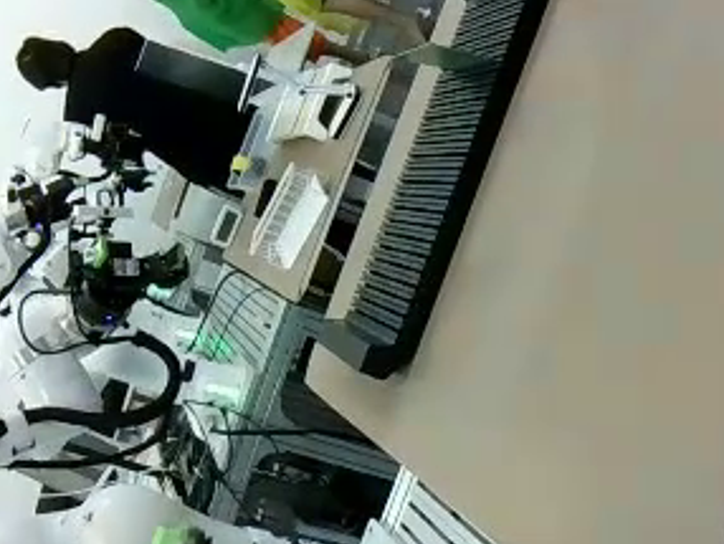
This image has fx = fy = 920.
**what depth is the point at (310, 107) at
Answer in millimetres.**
2422 mm

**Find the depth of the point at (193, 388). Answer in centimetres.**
213.0 cm

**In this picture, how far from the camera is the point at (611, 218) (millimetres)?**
655 mm

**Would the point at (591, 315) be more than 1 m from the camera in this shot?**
no

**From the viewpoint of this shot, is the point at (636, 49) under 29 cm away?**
no

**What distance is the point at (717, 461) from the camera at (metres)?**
0.464 m

